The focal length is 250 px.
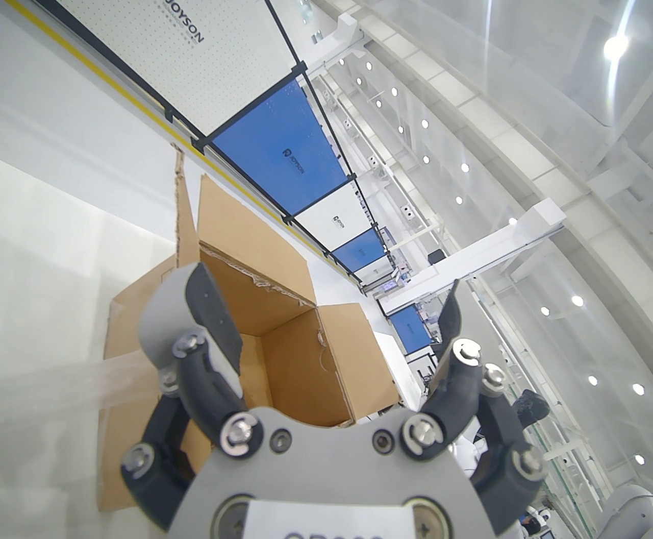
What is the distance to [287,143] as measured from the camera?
246.7cm

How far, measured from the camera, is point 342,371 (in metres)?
0.473

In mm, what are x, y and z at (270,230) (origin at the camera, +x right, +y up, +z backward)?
(-119, 73, -463)

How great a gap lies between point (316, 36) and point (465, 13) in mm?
3717

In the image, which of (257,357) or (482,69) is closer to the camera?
(257,357)

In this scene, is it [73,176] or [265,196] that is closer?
[73,176]

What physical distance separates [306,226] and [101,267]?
3.386m

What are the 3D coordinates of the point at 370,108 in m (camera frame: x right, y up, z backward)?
(1.136, 5.032, -7.484)

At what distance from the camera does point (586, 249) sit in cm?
434.2

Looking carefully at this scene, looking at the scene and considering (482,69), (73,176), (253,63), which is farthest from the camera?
(482,69)

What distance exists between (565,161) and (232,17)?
238.40 inches

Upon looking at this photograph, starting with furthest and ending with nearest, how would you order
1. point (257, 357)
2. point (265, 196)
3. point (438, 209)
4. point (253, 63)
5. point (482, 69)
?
point (438, 209), point (482, 69), point (265, 196), point (253, 63), point (257, 357)

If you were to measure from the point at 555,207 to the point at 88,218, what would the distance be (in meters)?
6.109

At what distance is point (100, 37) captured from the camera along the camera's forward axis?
1.360m

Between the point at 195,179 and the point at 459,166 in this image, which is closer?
the point at 195,179

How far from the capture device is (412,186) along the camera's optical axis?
7.448m

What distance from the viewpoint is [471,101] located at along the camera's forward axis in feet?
17.626

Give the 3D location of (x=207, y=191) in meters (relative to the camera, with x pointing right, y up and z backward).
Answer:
(-0.177, 0.109, -0.335)

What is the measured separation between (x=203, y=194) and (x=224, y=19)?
2.065m

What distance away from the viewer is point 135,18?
134.9 centimetres

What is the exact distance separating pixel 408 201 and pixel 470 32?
12.934ft

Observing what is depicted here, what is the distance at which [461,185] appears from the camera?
6.425 meters

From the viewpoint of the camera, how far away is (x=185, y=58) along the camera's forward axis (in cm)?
163.6
